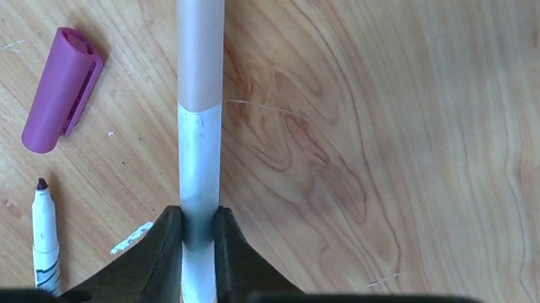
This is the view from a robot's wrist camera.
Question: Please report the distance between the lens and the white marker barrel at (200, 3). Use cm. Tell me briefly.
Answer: The white marker barrel at (200, 3) lies at roughly 10.1 cm from the camera.

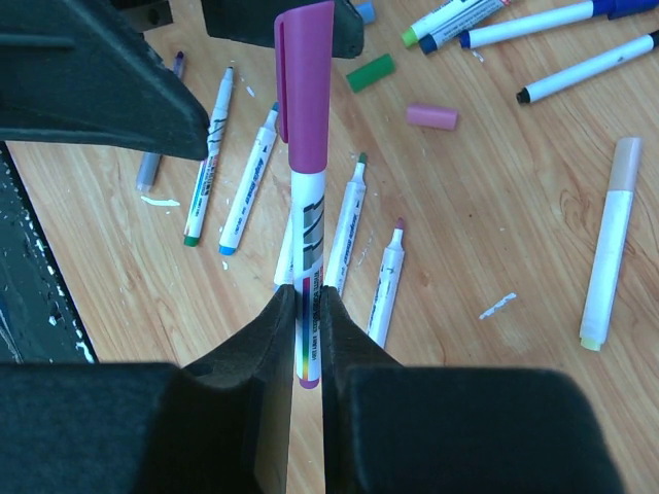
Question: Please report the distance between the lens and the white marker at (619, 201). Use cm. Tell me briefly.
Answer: The white marker at (619, 201) lies at roughly 22.3 cm from the camera.

